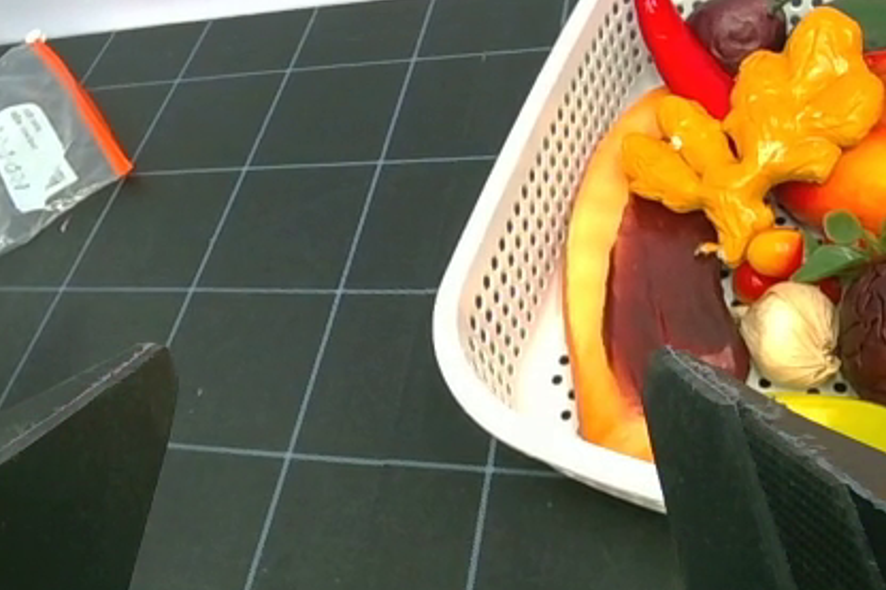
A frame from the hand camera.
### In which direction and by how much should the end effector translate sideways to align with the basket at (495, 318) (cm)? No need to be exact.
right by 4 cm

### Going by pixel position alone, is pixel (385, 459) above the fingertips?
no

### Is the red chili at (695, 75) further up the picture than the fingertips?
yes

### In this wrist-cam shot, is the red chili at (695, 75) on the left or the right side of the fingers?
right

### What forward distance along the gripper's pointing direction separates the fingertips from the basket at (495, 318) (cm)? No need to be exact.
around 16 cm

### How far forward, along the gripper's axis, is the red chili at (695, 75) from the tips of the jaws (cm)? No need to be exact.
around 29 cm

